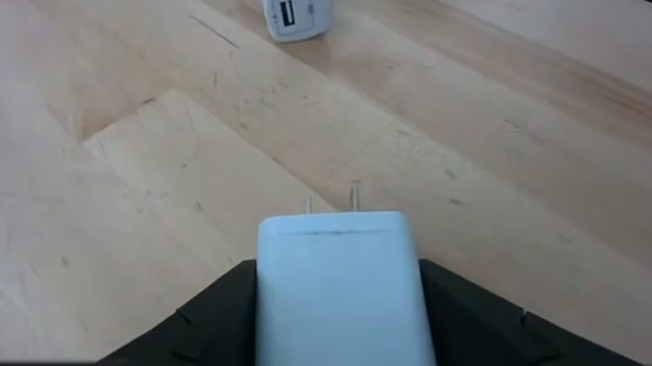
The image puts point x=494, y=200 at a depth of 137mm.
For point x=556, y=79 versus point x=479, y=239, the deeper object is point x=556, y=79.
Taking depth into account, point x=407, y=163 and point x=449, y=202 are 20mm apart.
